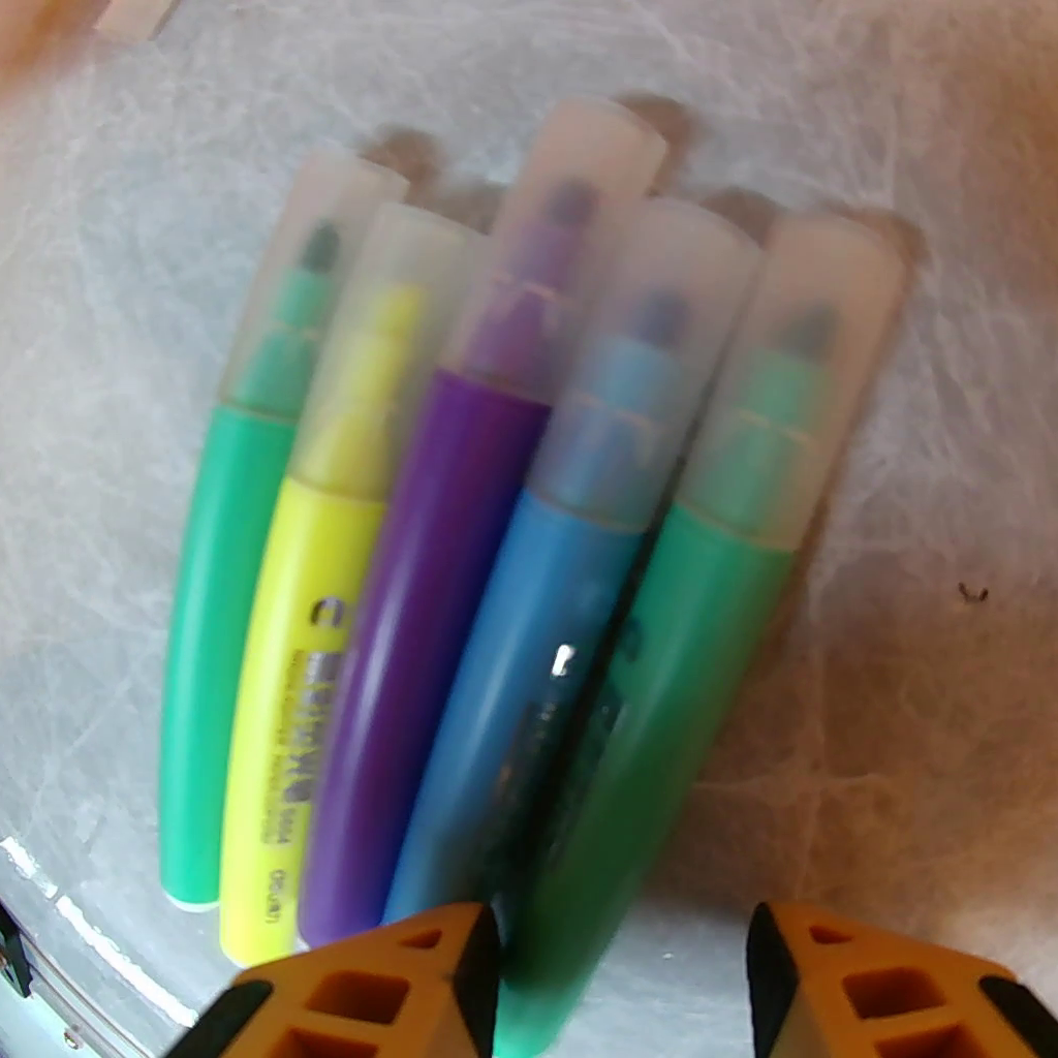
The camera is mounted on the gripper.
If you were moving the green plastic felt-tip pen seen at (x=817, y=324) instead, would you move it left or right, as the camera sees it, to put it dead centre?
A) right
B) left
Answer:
B) left
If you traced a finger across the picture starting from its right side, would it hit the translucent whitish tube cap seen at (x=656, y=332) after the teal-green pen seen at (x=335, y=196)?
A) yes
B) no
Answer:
B) no
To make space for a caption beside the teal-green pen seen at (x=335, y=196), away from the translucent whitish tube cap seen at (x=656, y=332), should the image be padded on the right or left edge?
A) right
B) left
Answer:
B) left
